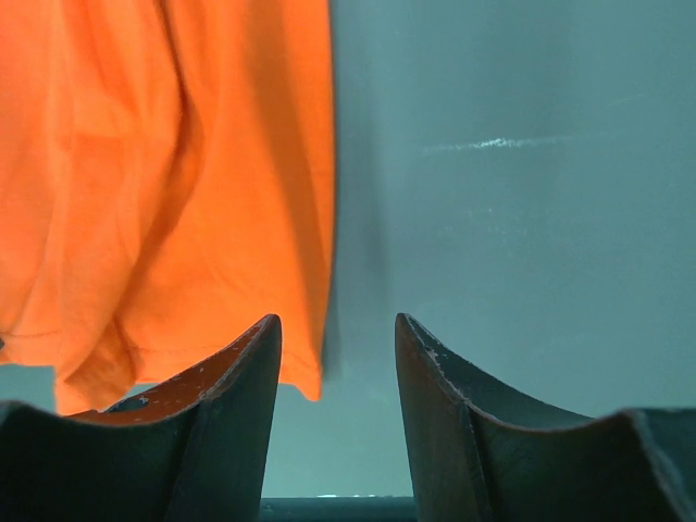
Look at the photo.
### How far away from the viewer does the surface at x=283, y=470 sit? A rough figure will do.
9 inches

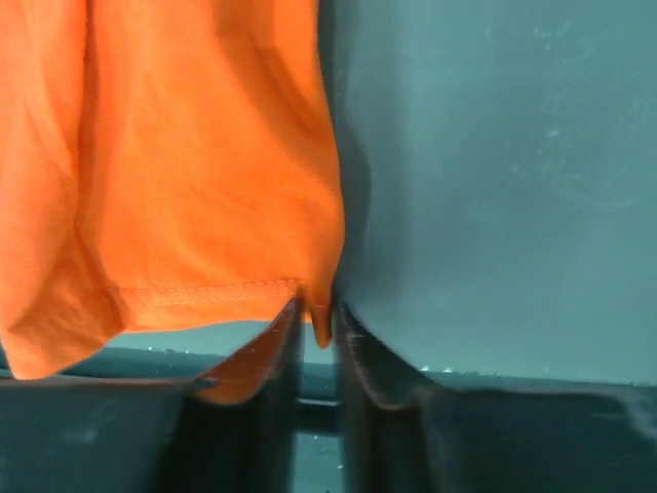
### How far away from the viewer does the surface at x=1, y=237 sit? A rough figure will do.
5 inches

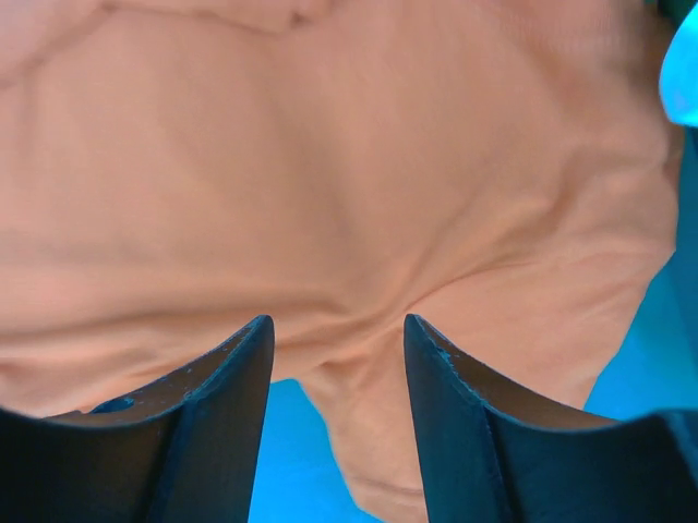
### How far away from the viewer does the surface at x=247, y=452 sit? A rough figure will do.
4 inches

